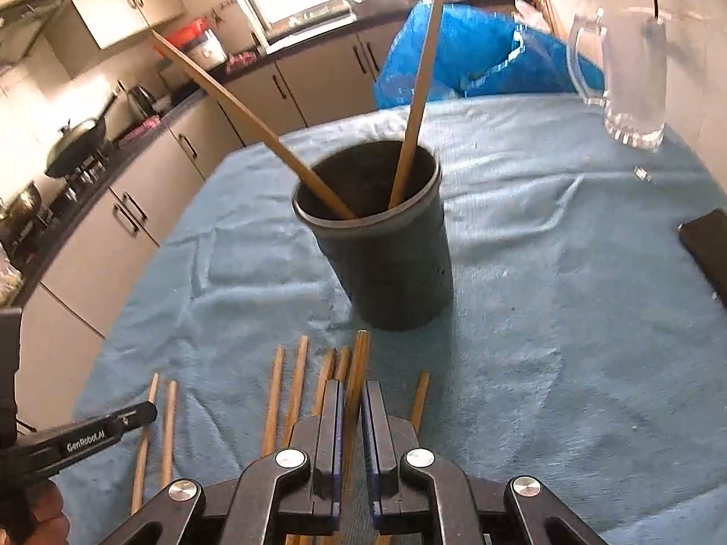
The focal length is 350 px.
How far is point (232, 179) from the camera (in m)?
0.484
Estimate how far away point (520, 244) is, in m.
0.235
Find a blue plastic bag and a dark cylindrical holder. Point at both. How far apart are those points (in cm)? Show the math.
Blue plastic bag: pixel (488, 54), depth ≈ 54.2 cm
Dark cylindrical holder: pixel (391, 264), depth ≈ 17.7 cm
Gap in the image plane ≈ 56.6 cm
Depth gap = 54.2 - 17.7 = 36.5 cm
Total distance = sqrt(gap in the image plane^2 + depth gap^2) = sqrt(56.6^2 + 36.5^2) = 67.3 cm
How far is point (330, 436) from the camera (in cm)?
9.0
